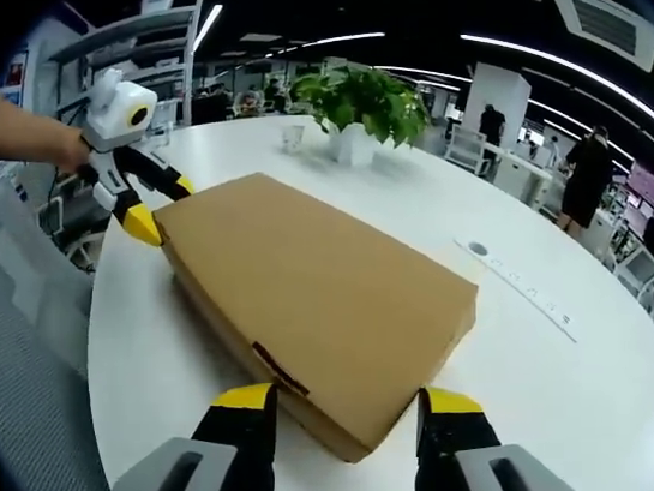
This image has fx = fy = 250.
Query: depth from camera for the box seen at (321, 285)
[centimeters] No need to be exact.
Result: Estimated at 15 centimeters.
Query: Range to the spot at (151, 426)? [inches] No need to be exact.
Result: 5 inches.
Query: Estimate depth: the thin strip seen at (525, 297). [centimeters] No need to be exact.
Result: 31 centimeters.
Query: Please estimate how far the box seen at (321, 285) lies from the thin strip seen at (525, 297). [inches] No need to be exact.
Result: The distance is about 14 inches.
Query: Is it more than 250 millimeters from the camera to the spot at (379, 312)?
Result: no
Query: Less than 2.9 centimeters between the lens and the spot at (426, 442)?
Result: no
